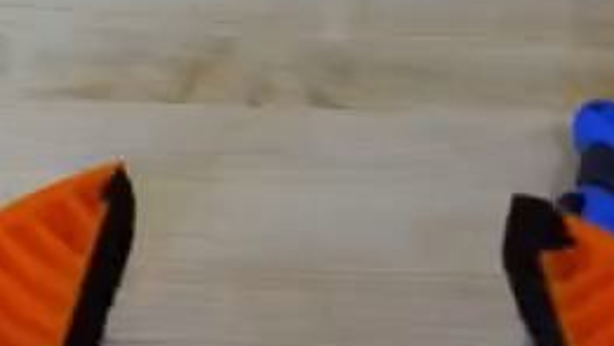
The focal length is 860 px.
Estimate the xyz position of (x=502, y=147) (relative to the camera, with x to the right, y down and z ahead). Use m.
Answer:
(0.102, -0.014, 0.448)

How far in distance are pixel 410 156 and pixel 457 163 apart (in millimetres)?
24

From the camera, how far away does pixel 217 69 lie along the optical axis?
47.4cm

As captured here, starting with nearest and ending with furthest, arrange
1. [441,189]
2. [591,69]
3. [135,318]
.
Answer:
[135,318], [441,189], [591,69]

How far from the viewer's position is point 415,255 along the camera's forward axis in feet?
1.377

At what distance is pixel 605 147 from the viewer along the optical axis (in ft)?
1.345

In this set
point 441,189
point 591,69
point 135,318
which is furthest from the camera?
point 591,69

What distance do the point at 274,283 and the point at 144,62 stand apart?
15.1 cm

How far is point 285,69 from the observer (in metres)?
0.473

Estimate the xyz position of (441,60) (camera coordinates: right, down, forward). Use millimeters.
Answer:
(74, -63, 474)

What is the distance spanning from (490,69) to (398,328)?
15.7 centimetres

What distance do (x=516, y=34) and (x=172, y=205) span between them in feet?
0.701

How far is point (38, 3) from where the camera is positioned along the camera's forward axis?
498 mm

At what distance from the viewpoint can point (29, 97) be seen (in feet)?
1.531

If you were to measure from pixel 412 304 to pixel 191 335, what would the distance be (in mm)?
104

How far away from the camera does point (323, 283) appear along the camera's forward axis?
1.355ft

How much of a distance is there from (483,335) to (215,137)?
16.9 cm

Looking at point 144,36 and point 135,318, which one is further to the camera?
point 144,36

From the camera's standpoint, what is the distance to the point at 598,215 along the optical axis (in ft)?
1.277

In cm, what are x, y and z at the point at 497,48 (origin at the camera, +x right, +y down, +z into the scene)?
(10.6, -7.0, 47.8)

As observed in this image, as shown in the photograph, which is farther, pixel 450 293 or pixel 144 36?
pixel 144 36

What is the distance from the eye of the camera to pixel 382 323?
0.403m
